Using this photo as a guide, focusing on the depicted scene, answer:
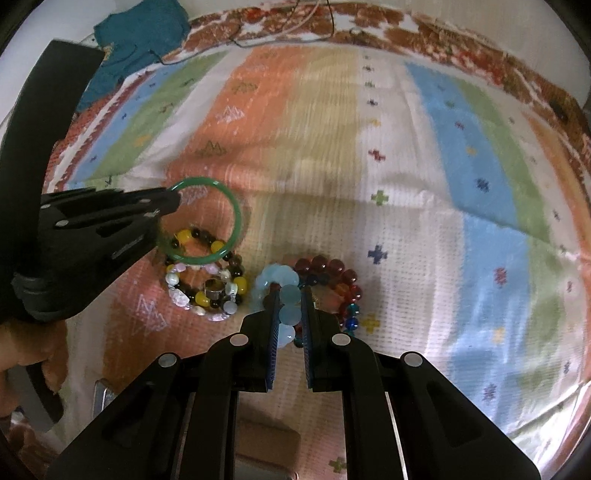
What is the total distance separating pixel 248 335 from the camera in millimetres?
84

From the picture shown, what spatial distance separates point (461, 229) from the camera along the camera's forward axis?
179 millimetres

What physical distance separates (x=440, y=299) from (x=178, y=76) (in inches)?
23.02

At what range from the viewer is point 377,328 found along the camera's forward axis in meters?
0.16

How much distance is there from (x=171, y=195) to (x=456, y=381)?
28.1 cm

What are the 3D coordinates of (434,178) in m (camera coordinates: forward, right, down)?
(0.211, 0.149, -0.066)

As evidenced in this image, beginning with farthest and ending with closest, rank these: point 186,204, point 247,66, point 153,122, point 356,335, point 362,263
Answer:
point 247,66 → point 153,122 → point 186,204 → point 362,263 → point 356,335

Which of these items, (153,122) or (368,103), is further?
(153,122)

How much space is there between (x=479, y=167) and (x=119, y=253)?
353 millimetres

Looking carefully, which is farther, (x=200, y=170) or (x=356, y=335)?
(x=200, y=170)

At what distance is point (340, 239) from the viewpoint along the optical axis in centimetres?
19.2

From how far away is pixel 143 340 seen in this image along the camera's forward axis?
0.533 ft

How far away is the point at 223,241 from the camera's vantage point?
20.1 centimetres

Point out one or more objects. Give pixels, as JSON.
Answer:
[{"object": "pale pearly bracelet", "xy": [181, 292]}, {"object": "teal cloth", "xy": [143, 32]}, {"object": "metal ring", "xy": [213, 289]}]

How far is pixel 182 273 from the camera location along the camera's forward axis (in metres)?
0.19

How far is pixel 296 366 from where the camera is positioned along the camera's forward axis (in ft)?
0.51

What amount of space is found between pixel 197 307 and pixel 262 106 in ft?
0.86

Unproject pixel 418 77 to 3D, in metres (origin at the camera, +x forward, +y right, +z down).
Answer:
(0.309, 0.231, -0.303)
